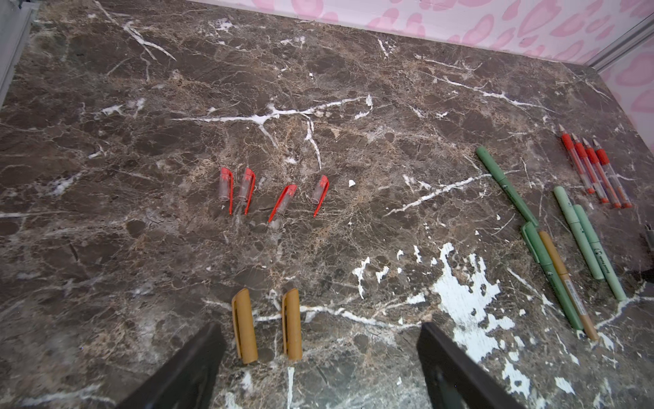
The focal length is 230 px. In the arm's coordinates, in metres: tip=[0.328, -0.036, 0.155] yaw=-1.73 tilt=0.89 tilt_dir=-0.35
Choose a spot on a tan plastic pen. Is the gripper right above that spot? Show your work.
Tan plastic pen: pixel (589, 327)
Where the gripper would land: (281, 320)
Offset right in the image ≈ 0.400 m
Offset up in the image ≈ -0.013 m
Image right, in the arm's axes = (cos(yaw), sin(yaw)) = (cos(-1.73), sin(-1.73)) = (-0.159, -0.987)
Image up, in the arm's axes = (-sin(yaw), cos(yaw)) = (0.987, -0.159)
Move = offset right × image right + offset up × image up = 0.400 × (-0.159, -0.987) + (-0.013) × (0.987, -0.159) = (-0.076, -0.393) m
New position = tip + move = (0.328, -0.036) + (-0.076, -0.393) = (0.252, -0.429) m
Distance to move = √((-0.076)² + (-0.393)²) = 0.400 m
Lined up (within 0.02 m)? 0.400 ≥ 0.02, so no
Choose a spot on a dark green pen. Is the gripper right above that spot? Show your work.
Dark green pen: pixel (500, 178)
Where the gripper would land: (281, 320)
Offset right in the image ≈ 0.327 m
Offset up in the image ≈ 0.182 m
Image right, in the arm's axes = (cos(yaw), sin(yaw)) = (cos(-1.73), sin(-1.73)) = (-0.159, -0.987)
Image up, in the arm's axes = (-sin(yaw), cos(yaw)) = (0.987, -0.159)
Move = offset right × image right + offset up × image up = 0.327 × (-0.159, -0.987) + 0.182 × (0.987, -0.159) = (0.128, -0.352) m
New position = tip + move = (0.328, -0.036) + (0.128, -0.352) = (0.456, -0.388) m
Distance to move = √(0.128² + (-0.352)²) = 0.375 m
Lined up (within 0.02 m)? 0.375 ≥ 0.02, so no
